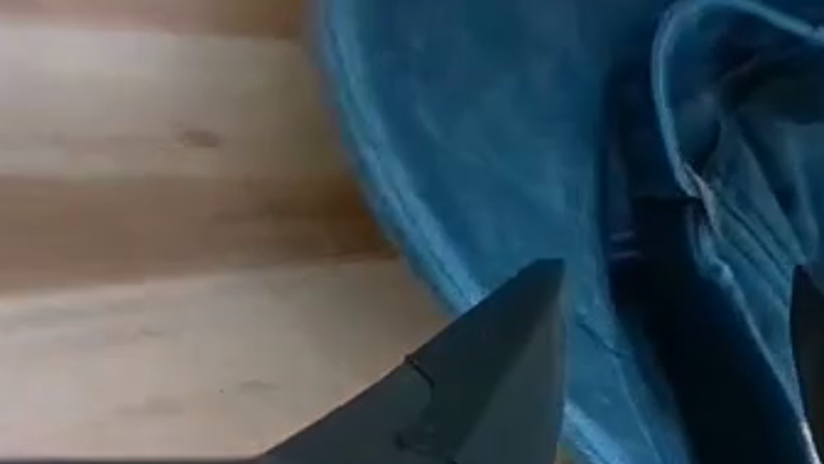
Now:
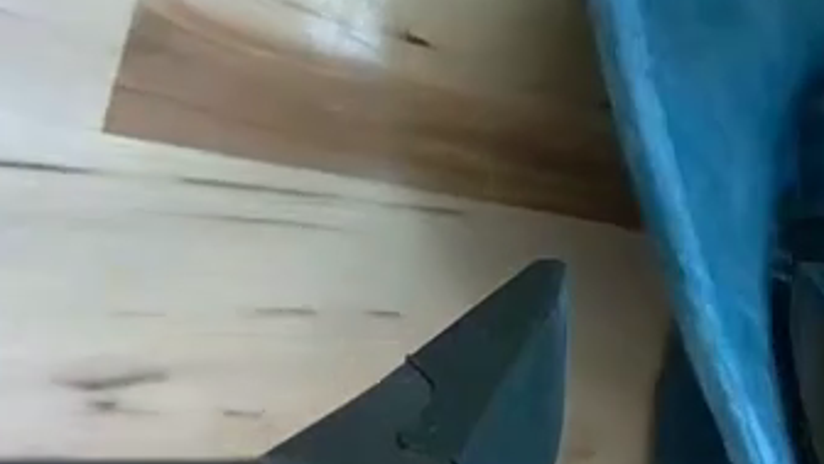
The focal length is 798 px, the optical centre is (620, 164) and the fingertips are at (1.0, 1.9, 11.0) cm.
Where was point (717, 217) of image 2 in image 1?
[537, 224]
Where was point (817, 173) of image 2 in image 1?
[639, 158]
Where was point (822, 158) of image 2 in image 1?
[640, 143]
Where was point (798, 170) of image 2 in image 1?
[621, 160]
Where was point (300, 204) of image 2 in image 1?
[128, 316]
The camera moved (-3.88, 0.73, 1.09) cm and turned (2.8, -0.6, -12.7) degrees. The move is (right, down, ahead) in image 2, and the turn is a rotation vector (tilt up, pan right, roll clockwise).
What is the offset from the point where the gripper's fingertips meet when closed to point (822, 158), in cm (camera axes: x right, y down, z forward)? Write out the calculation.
In image 1: (640, 143)
Lens distortion: small
Without the rotation = (640, 143) rotated by (-2.8, 0.6, 12.7) degrees = (648, 188)
Disparity in x = 648 - 822 = -174 px
Pixels from centre = 648 - 620 = 28 px
Depth = (focal length · move right - pixels from centre · move ahead) / disparity = (798 · (-3.88) - 28 · 1.09) / (-174) = (-3096.24 - 30.52) / (-174) = -3126.76 / (-174) = 18.0 cm
Right of the camera = (x - centre x) · depth / focal length = (822 - 620) · 18.0 / 798 = 4.6 cm
Down from the camera = (y - centre y) · depth / focal length = (158 - 164) · 18.0 / 798 = -0.1 cm
From the fingertips = (right, down, depth) - fingertips = (4.6, -0.1, 18.0) - (1.0, 1.9, 11.0) = (3.6, -2.0, 7.0) cm
Would the fingertips close on that exact spot? no
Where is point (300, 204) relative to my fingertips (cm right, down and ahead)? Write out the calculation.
In image 1: (128, 316)
Lens distortion: small
Without the rotation = (128, 316) rotated by (-2.8, 0.6, 12.7) degrees = (110, 244)
Disparity in x = 110 - 300 = -190 px
Pixels from centre = 110 - 620 = -510 px
Depth = (focal length · move right - pixels from centre · move ahead) / disparity = (798 · (-3.88) - (-510) · 1.09) / (-190) = (-3096.24 - (-555.9)) / (-190) = -2540.34 / (-190) = 13.4 cm
Right of the camera = (x - centre x) · depth / focal length = (300 - 620) · 13.4 / 798 = -5.4 cm
Down from the camera = (y - centre y) · depth / focal length = (204 - 164) · 13.4 / 798 = 0.7 cm
From the fingertips = (right, down, depth) - fingertips = (-5.4, 0.7, 13.4) - (1.0, 1.9, 11.0) = (-6.4, -1.2, 2.4) cm
Would the fingertips close on that exact spot? no
